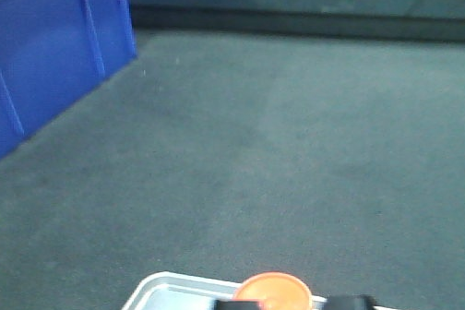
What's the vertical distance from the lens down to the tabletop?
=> 11.0 in
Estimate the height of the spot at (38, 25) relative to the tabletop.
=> 4.7 in
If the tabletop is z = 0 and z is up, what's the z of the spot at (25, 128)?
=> 0.7 in
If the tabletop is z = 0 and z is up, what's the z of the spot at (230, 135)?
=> 0.0 in
